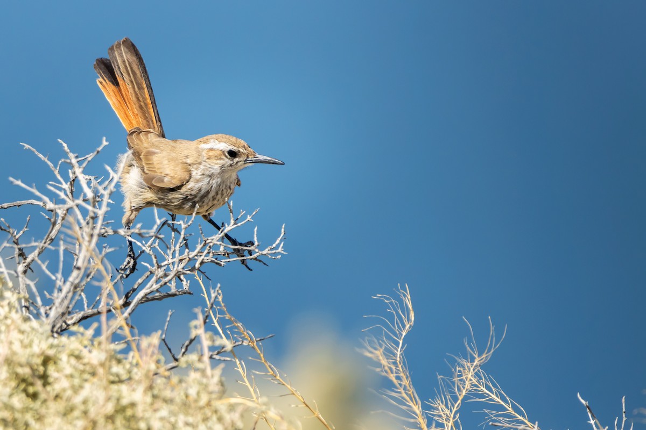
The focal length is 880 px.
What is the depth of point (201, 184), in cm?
48.5
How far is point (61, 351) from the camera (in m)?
0.29
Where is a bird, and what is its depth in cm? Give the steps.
Position in the image: (162, 155)
Edges: (104, 58), (249, 269)
Size in the image = √((249 − 104)² + (269 − 58)²) = 256 px
Physical size ≈ 14.5 cm
Depth = focal length × physical size / size in the image = 880 × 14.5 / 256 = 49.8 cm
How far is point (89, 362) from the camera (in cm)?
28.9
